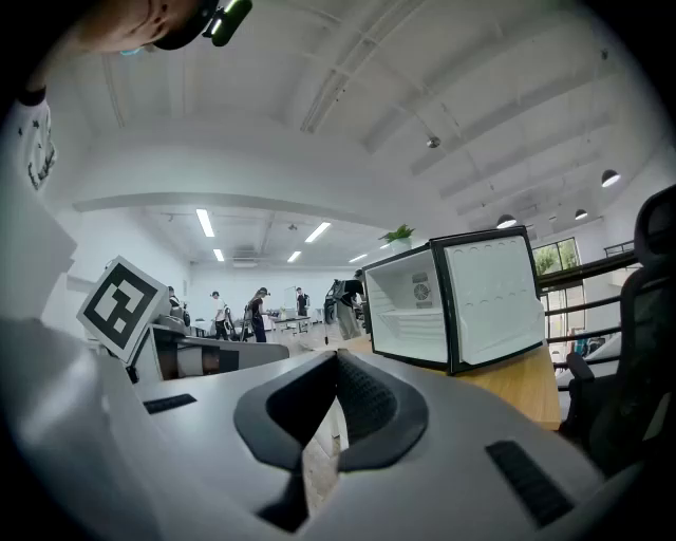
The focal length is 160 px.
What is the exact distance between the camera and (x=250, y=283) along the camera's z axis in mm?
4930

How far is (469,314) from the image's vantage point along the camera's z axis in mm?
409

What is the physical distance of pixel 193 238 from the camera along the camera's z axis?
11.174 ft

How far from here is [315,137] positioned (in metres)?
1.926

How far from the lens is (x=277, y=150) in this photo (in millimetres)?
1600

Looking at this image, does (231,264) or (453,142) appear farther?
(231,264)

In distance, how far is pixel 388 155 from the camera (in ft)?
8.277

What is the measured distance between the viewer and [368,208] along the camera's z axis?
2169 mm

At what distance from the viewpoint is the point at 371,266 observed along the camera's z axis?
0.787 metres

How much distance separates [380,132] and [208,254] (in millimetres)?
5707

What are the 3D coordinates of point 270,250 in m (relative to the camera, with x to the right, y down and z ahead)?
(-2.248, -0.646, 5.066)

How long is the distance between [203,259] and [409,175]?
6398 mm

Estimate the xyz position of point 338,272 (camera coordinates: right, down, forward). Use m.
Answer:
(0.007, 0.063, 5.596)

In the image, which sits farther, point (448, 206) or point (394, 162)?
point (448, 206)

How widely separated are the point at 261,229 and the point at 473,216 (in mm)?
6024

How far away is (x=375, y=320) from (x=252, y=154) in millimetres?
2049

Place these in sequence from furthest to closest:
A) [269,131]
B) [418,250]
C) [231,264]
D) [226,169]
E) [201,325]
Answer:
[231,264]
[201,325]
[269,131]
[226,169]
[418,250]
